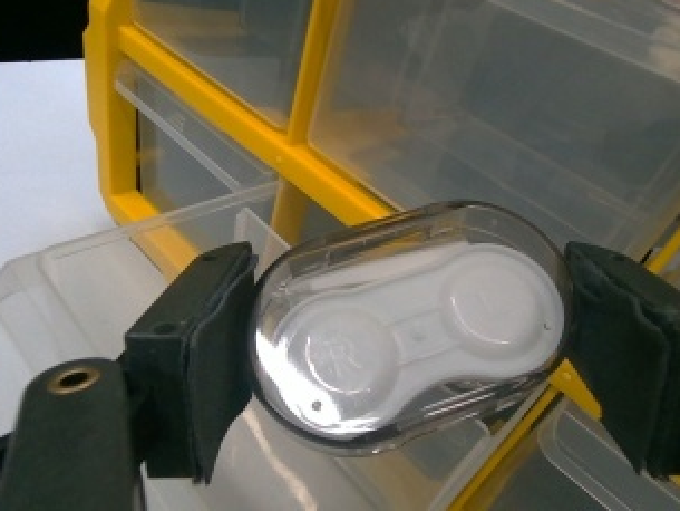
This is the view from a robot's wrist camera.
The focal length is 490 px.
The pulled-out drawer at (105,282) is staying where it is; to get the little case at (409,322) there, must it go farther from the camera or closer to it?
farther

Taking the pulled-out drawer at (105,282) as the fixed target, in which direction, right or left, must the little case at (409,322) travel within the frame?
left

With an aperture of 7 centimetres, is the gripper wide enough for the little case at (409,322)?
yes

